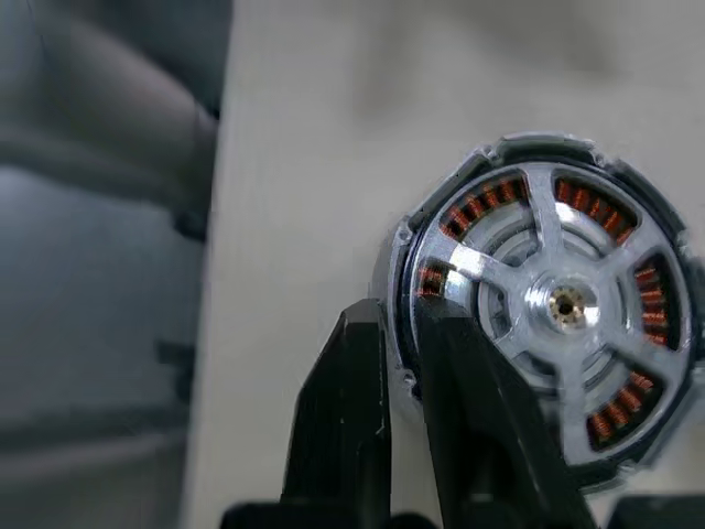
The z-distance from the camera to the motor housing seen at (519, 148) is 113 mm.
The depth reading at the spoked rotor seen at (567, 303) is 103 mm.
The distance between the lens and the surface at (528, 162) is 112 mm.
